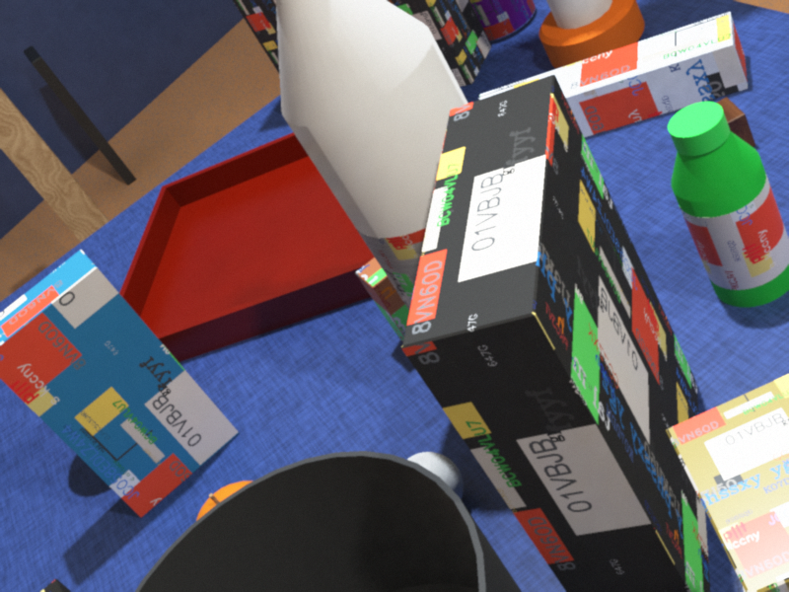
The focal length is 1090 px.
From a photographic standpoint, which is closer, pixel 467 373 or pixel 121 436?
pixel 467 373

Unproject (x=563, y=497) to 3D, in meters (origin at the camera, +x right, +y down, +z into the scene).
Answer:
(0.070, 0.084, 0.452)

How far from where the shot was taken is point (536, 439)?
0.429 m

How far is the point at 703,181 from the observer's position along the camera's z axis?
1.942ft

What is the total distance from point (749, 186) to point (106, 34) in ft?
11.045

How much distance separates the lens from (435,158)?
0.555 metres

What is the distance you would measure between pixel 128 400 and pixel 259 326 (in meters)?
0.154

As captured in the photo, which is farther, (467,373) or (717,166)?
(717,166)

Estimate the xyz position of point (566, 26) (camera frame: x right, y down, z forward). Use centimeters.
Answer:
(14.4, -22.6, 91.3)

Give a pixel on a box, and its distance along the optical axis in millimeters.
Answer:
(556, 348), 397 millimeters

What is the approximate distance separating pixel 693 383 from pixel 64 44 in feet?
10.887

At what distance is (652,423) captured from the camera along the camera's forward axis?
50.0cm

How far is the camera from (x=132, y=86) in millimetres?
3740

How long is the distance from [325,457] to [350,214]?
0.439 feet

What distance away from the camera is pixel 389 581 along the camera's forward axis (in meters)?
0.604

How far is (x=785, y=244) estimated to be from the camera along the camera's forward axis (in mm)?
626

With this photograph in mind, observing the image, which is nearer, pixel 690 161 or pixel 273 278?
pixel 690 161

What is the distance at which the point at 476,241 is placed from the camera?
43.0 cm
